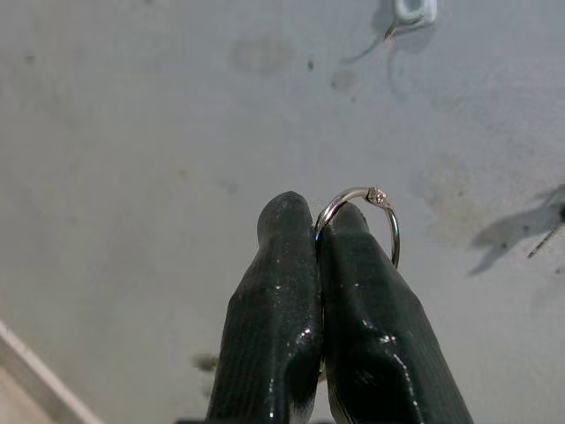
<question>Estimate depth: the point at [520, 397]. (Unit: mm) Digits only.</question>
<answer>405</answer>
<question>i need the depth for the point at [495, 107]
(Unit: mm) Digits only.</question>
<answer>358</answer>
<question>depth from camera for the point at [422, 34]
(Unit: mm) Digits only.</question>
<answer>364</answer>
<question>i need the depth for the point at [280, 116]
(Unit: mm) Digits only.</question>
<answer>433</answer>
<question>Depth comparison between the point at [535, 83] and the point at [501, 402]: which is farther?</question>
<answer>point at [501, 402]</answer>
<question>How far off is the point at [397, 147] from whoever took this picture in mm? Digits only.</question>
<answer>395</answer>
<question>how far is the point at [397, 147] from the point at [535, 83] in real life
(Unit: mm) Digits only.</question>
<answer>137</answer>
